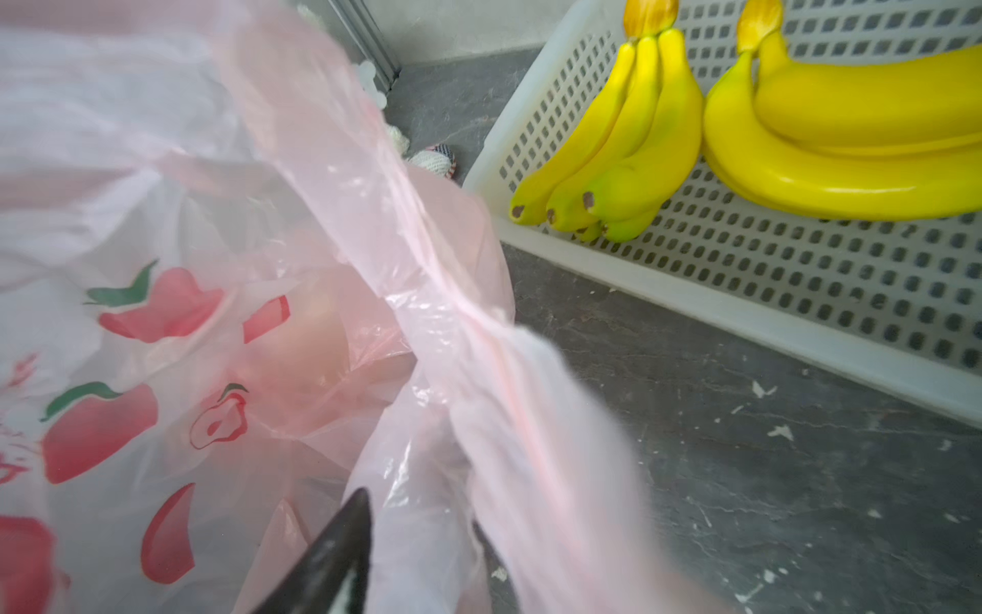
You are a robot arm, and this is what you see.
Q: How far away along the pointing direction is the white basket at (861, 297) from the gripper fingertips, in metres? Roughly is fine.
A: About 0.13 metres
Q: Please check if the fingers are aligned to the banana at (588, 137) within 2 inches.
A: Nope
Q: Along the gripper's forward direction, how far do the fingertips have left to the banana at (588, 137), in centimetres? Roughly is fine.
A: About 23 centimetres
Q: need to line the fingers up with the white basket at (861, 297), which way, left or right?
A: Right
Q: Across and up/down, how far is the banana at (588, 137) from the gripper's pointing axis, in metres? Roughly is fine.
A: 0.09 metres right, 0.08 metres up
